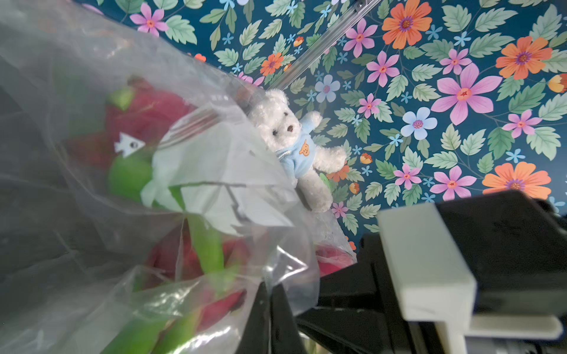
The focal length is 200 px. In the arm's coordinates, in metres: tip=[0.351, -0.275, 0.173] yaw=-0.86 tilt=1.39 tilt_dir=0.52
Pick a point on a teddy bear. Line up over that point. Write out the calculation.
Teddy bear: pixel (284, 132)
Where the gripper would land: (135, 343)
Error right in the picture ≈ 0.098 m
Error up in the picture ≈ 0.339 m
Picture right, in the arm's axes = (cos(yaw), sin(yaw)) = (cos(-0.86), sin(-0.86)) = (0.652, -0.758)
Picture up, in the arm's axes = (-sin(yaw), cos(yaw)) = (0.758, 0.652)
Move = error right × picture right + error up × picture up = 0.098 × (0.652, -0.758) + 0.339 × (0.758, 0.652) = (0.321, 0.147) m
Target = tip + move = (0.351, -0.275) + (0.321, 0.147) = (0.672, -0.128) m
Length of the move = √(0.321² + 0.147²) = 0.353 m
Already lined up (within 0.02 m)? 0.353 ≥ 0.02, so no
